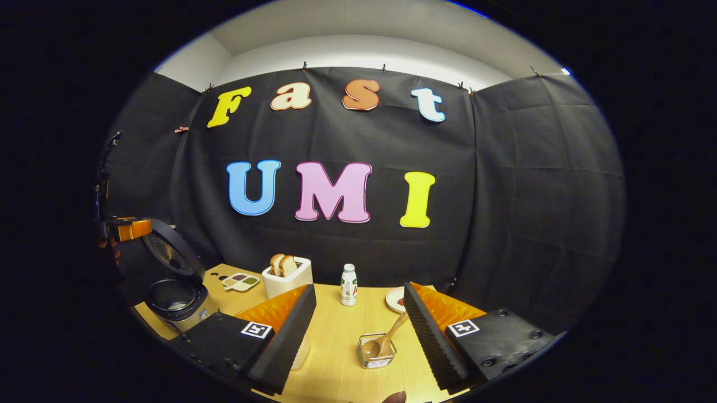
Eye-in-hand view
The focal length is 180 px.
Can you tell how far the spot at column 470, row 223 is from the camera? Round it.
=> approx. 89 centimetres
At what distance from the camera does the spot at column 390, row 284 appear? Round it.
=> approx. 87 centimetres
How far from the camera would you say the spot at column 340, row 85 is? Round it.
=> approx. 82 centimetres
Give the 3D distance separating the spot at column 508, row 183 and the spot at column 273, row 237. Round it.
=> approx. 128 centimetres
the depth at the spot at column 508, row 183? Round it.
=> approx. 72 centimetres
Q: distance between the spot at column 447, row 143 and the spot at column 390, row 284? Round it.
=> approx. 93 centimetres
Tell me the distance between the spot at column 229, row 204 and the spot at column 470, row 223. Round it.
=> approx. 135 centimetres
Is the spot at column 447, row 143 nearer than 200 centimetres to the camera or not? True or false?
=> true
